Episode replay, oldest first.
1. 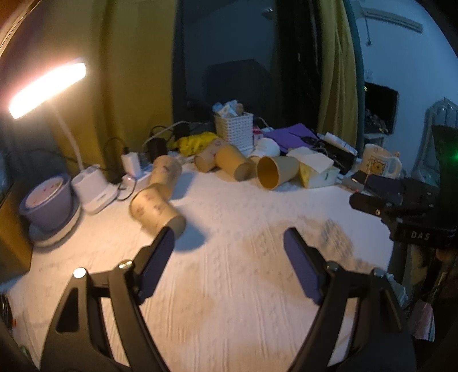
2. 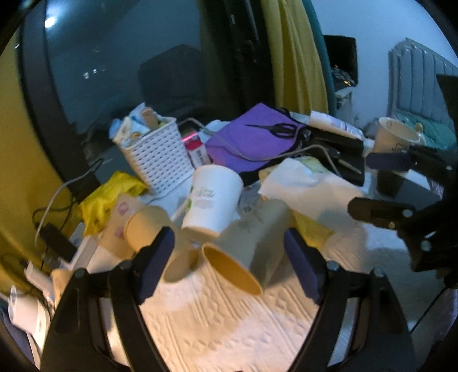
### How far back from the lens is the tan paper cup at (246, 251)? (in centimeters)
12.8

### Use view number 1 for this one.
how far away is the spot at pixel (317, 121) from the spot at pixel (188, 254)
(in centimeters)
108.8

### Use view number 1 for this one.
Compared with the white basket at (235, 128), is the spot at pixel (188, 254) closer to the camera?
yes

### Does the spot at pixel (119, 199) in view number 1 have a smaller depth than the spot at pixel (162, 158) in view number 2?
no

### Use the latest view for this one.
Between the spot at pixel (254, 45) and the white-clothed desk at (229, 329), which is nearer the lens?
white-clothed desk at (229, 329)

